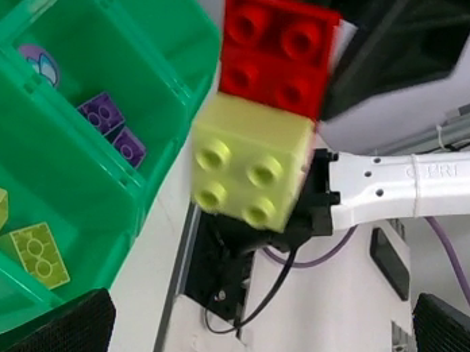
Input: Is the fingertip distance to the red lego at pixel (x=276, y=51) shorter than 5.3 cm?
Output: no
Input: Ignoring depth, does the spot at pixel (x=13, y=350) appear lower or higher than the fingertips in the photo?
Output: lower
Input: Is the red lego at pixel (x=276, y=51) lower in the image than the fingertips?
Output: no
